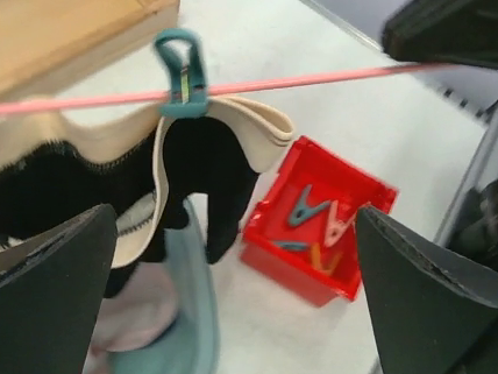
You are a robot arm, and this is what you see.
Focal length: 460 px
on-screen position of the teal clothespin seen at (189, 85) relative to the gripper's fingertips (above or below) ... above
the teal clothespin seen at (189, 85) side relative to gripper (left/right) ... left
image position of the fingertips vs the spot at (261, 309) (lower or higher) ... higher
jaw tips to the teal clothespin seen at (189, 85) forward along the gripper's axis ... 6 cm
